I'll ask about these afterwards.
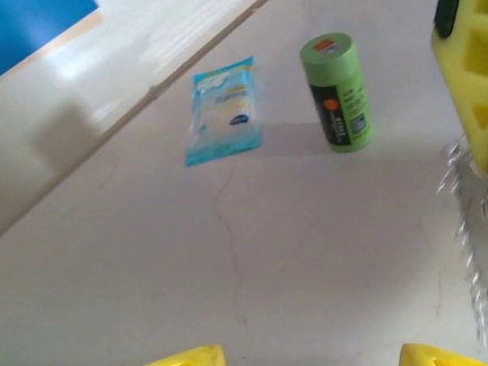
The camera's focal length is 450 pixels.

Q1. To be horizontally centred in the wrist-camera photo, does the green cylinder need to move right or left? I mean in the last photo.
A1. left

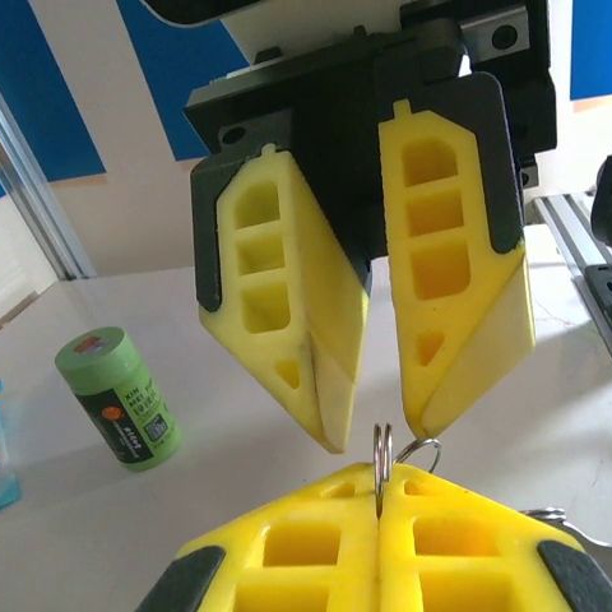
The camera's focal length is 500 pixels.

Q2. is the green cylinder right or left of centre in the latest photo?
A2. left

